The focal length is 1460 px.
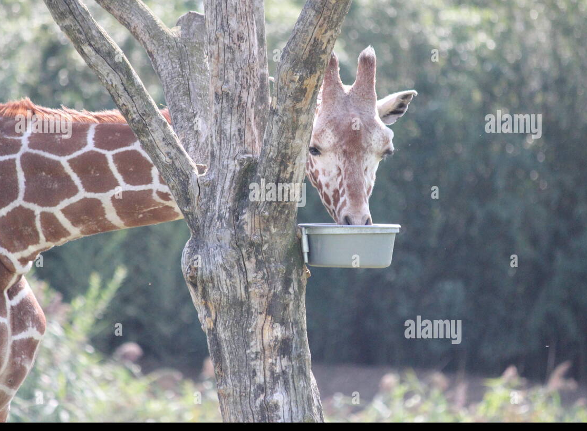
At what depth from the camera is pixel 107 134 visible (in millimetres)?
6991

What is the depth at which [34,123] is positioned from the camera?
707 cm

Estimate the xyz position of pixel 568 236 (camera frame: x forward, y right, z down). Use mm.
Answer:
(17897, 3362, 261)

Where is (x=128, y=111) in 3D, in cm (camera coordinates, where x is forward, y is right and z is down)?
(523, -59, -37)

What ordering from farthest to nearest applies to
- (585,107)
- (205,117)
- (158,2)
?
(158,2) → (585,107) → (205,117)

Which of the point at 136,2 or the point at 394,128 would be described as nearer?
the point at 136,2

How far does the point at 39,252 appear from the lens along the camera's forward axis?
7.09 meters

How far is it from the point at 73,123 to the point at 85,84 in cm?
1278

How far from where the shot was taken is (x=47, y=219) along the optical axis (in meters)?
6.91

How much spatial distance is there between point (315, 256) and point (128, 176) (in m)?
1.87

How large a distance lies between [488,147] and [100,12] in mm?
5621

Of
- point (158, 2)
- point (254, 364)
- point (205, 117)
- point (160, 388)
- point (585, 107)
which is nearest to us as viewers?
point (254, 364)

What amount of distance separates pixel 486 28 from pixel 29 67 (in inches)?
245

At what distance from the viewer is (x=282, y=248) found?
5121 millimetres

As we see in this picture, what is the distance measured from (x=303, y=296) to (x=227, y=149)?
0.60 meters

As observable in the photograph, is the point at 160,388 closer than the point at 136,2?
No

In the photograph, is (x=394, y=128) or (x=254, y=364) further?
(x=394, y=128)

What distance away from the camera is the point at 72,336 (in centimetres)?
1270

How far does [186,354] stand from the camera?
64.9ft

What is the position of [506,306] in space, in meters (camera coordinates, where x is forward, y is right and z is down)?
(18.29, 2.66, 1.14)

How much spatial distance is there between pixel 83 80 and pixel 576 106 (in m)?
6.58

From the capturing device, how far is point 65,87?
771 inches

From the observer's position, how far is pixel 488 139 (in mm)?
18639
